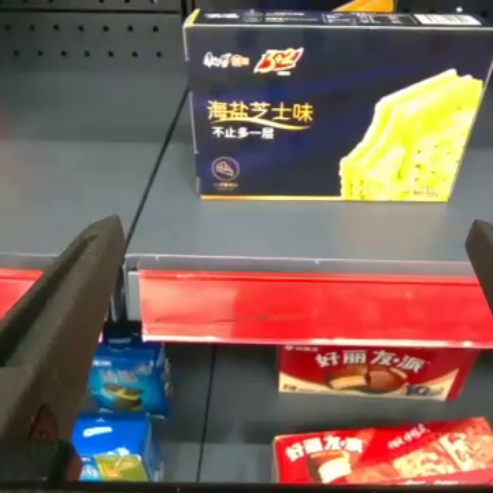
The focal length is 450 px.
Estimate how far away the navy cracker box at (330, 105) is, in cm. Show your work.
Actual size ≈ 16.5 cm
Endpoints: (191, 104), (477, 107)
Size in the image = √((477 - 191)² + (107 - 104)²) = 286 px
Depth = focal length · actual size / size in the image = 450 · 16.5 / 286 = 26.0 cm
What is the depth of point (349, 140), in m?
0.268
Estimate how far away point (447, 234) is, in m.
0.269
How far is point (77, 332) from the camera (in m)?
0.090
